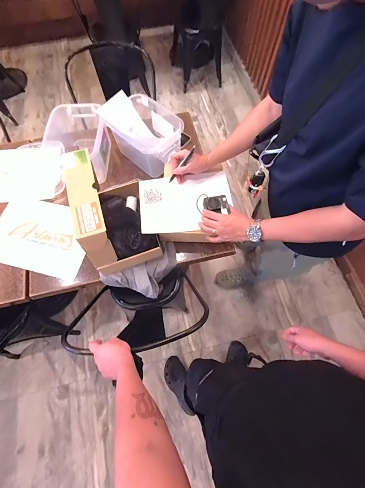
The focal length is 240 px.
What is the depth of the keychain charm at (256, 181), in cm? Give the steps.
Endpoints: (265, 174), (248, 192)
Actual size ≈ 7.1 cm
Size in pixels = √((265 − 248)² + (192 − 174)²) = 25 px
Distance = focal length × actual size ÷ size in pixels = 240 × 7.1 ÷ 25 = 68.2 cm
